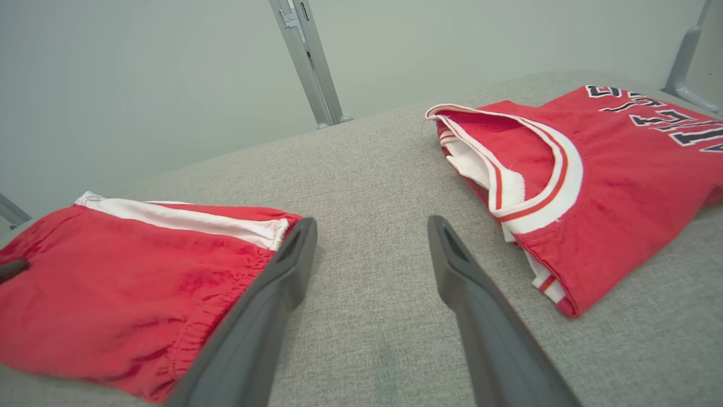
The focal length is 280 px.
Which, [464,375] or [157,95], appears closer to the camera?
[464,375]

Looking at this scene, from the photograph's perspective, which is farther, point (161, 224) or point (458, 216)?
point (161, 224)

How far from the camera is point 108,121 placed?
0.650m

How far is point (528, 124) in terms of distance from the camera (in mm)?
210

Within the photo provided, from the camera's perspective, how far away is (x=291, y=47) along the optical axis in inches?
23.63

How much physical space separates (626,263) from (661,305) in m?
0.026

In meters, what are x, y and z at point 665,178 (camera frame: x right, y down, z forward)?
(0.175, -0.014, 0.152)

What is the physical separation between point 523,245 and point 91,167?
3.261ft

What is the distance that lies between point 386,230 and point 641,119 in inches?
8.22

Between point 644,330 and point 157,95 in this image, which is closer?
point 644,330

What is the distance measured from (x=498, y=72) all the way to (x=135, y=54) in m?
0.822

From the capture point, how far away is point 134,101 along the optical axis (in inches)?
24.86

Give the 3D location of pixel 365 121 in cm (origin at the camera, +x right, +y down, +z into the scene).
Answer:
(0.6, -11.1, 37.8)

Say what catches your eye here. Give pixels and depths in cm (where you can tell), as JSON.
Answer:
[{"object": "jersey", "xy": [612, 175], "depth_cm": 16.5}, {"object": "shorts", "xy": [123, 273]}]

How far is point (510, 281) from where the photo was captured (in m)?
0.158

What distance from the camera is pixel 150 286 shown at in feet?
0.691

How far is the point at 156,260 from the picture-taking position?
8.93 inches

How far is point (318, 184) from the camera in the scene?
0.883 feet
